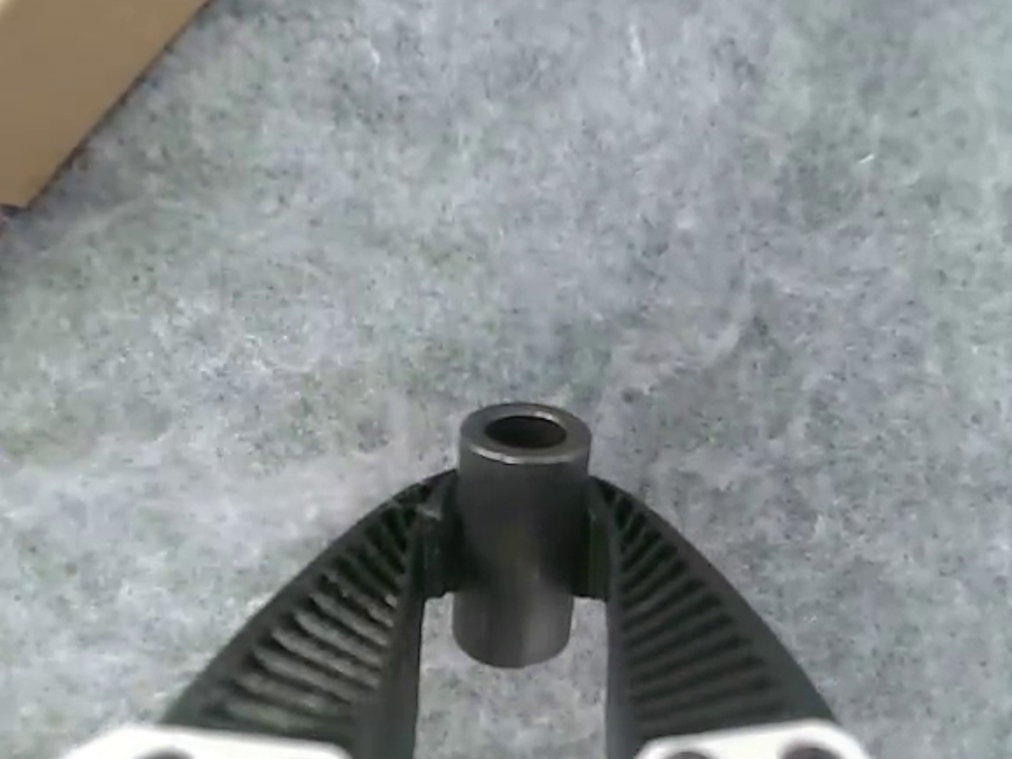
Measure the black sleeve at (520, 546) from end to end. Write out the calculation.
Physical size ≈ 4.0 cm
Opposite edges: (519, 667), (523, 403)
Size in the image = √((523 − 519)² + (667 − 403)²) = 264 px
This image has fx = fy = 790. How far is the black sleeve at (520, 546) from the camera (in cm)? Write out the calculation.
Depth = focal length × physical size / size in the image = 790 × 4.0 / 264 = 12.0 cm
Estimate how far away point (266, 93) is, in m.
0.143
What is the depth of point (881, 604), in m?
0.152
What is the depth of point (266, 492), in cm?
14.4
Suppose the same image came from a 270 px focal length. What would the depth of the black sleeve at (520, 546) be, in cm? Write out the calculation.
Depth = focal length × physical size / size in the image = 270 × 4.0 / 264 = 4.1 cm
